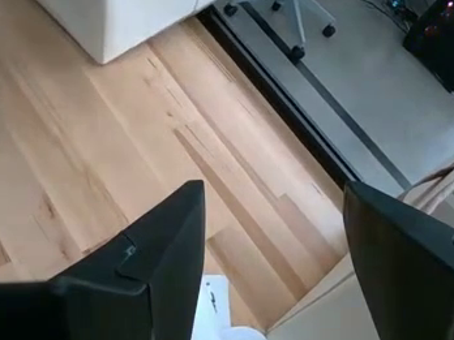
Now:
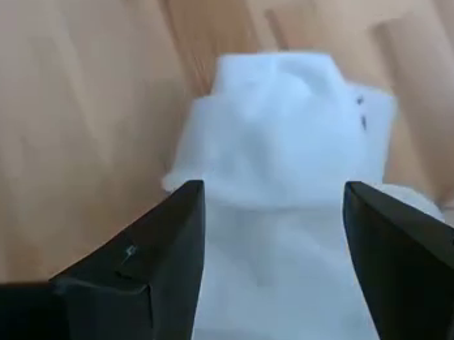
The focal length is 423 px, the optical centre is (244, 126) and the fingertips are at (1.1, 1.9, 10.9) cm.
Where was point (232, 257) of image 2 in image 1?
out of view
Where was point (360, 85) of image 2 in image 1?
[206, 275]
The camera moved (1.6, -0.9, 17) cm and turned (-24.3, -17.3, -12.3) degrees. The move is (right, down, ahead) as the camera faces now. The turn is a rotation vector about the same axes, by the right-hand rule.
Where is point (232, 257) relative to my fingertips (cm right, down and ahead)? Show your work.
In image 1: out of view, so can't triangulate
Depth by eye ~ 16.0 cm
Right of the camera = (x - centre x) * depth / focal length = (232 - 244) * 16.0 / 423 = -0.5 cm
Down from the camera = (y - centre y) * depth / focal length = (257 - 126) * 16.0 / 423 = 5.0 cm
Offset = (right, down, depth) - fingertips = (-0.5, 5.0, 16.0) - (1.1, 1.9, 10.9) = (-1.6, 3.1, 5.1) cm
If I closed now, would that point be between the fingertips? no
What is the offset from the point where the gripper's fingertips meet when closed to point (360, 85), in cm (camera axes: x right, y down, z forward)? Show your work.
In image 1: (206, 275)
Lens distortion: small
With the camera's turn undone = (206, 275) rotated by (24.3, 17.3, 12.3) degrees = (324, 93)
Disparity in x = 324 - 360 = -36 px
Pixels from centre = 324 - 244 = 80 px
Depth = (focal length * move right - pixels from centre * move ahead) / disparity = (423 * 1.6 - 80 * 17) / (-36) = (676.8 - 1360) / (-36) = -683.2 / (-36) = 19.0 cm
Right of the camera = (x - centre x) * depth / focal length = (360 - 244) * 19.0 / 423 = 5.2 cm
Down from the camera = (y - centre y) * depth / focal length = (85 - 126) * 19.0 / 423 = -1.8 cm
Offset = (right, down, depth) - fingertips = (5.2, -1.8, 19.0) - (1.1, 1.9, 10.9) = (4.1, -3.7, 8.1) cm
If I closed now, would that point be between the fingertips? no
